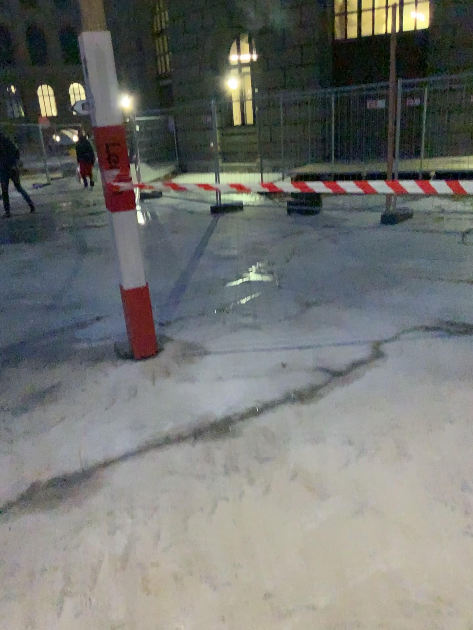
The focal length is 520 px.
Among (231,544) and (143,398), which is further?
(143,398)

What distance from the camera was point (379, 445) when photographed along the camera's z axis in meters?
2.51

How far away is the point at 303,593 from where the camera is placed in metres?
1.74

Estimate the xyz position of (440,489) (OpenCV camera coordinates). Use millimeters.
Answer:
(861, 761, 2193)

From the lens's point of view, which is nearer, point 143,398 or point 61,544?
point 61,544

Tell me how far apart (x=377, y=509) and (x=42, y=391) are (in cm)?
210

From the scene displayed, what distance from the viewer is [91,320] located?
4348mm

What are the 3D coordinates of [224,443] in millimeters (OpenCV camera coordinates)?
(-56, 672, 2607)

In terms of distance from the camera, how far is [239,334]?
13.0 feet

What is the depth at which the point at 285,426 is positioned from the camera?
2732 millimetres

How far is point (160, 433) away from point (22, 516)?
29.7 inches

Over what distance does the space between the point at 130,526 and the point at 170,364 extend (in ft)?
5.00

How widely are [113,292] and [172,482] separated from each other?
2.94 m

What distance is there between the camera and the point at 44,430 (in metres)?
2.79

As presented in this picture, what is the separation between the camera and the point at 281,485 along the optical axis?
2.28 m

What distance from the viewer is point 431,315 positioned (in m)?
4.16

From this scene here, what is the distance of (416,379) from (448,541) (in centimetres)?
132

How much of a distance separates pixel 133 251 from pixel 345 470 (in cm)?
191

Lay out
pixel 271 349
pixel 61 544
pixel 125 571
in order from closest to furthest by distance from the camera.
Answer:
pixel 125 571, pixel 61 544, pixel 271 349

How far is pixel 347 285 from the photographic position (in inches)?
197

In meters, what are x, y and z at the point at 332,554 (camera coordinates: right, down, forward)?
(0.35, 0.89, 1.89)

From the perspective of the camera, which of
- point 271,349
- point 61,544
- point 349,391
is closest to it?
point 61,544

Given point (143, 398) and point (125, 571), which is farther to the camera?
point (143, 398)
